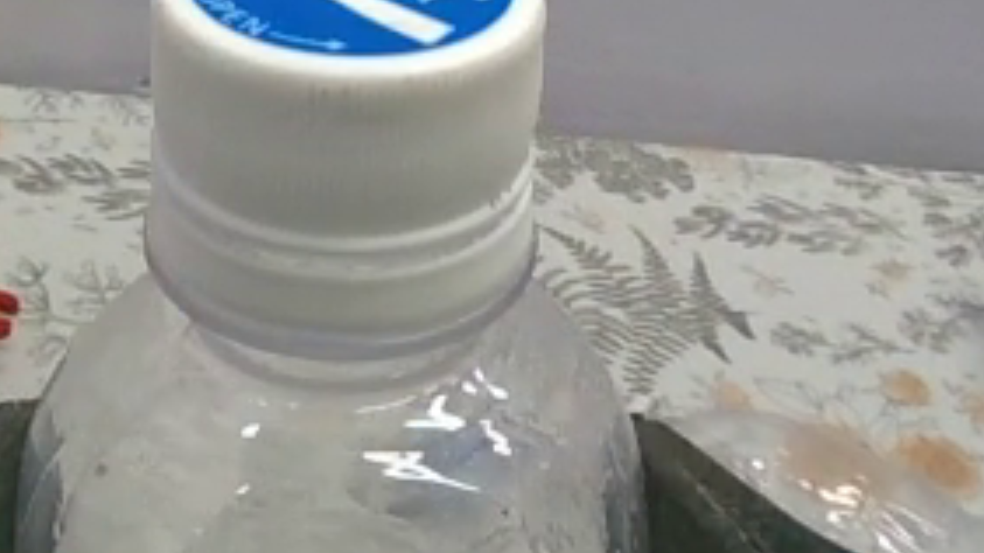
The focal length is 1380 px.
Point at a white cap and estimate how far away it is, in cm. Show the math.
Location: (348, 50)
Opposite edges: (155, 120), (529, 140)
Span in pixels = sqrt((529 - 155)**2 + (140 - 120)**2) = 375 px
Real span ~ 2.7 cm
Distance = focal length * real span / span in pixels = 1380 * 2.7 / 375 = 9.9 cm
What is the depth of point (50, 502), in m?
0.123
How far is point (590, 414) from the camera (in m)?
0.124
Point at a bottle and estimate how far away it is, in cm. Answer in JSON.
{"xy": [330, 533], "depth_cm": 11.0}
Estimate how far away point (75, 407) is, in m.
0.123
